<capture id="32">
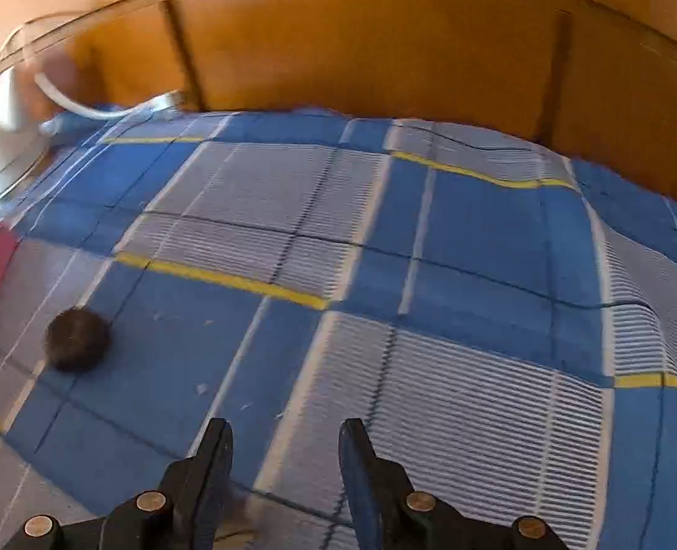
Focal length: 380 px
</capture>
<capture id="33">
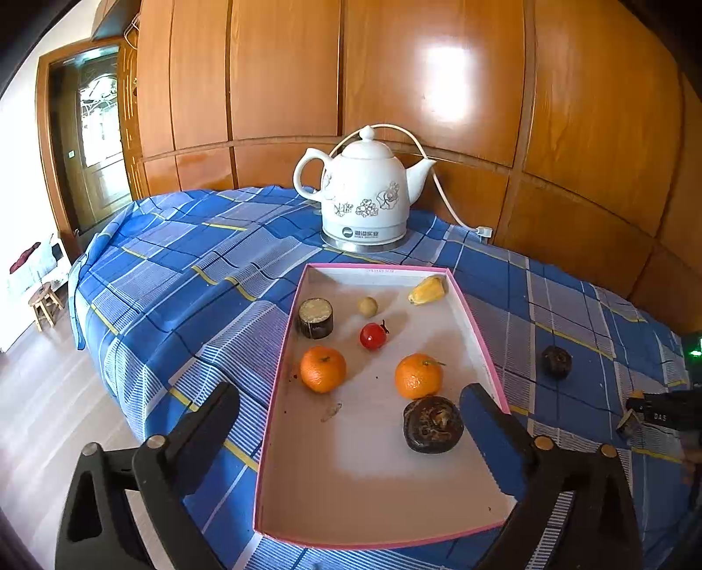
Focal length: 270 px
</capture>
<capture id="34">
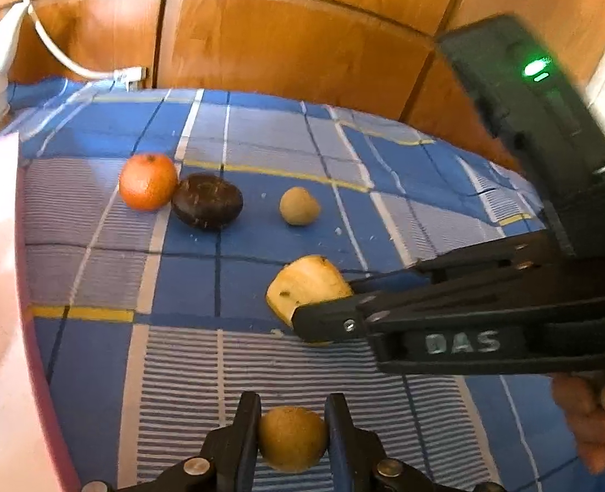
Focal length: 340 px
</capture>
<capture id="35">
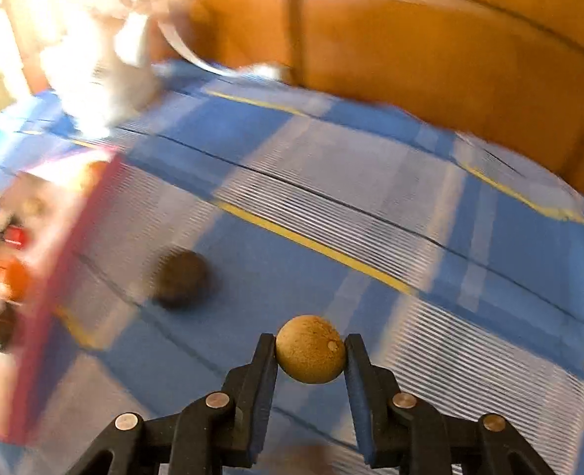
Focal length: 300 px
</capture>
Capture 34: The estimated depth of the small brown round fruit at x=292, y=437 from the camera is 9 cm.
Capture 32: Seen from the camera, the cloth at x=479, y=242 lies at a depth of 25 cm.
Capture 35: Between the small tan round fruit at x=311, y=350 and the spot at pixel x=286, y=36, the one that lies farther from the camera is the spot at pixel x=286, y=36.
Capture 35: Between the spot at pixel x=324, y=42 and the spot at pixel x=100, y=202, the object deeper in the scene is the spot at pixel x=324, y=42.
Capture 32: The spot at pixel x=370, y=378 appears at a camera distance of 19 cm.
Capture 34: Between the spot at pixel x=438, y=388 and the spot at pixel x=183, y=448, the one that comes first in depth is the spot at pixel x=183, y=448.
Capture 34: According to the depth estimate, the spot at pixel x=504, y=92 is 8 cm from the camera.
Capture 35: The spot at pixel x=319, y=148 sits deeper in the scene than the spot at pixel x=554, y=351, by 14 cm.
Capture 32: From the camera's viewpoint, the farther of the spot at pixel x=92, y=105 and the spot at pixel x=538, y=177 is the spot at pixel x=92, y=105.
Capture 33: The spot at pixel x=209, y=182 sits 80 cm from the camera.
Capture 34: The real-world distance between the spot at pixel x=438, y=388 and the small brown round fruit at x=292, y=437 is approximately 11 cm.
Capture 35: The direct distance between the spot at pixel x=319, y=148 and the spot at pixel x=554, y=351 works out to 28 cm.
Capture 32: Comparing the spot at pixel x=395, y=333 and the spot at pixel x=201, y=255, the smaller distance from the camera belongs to the spot at pixel x=395, y=333.
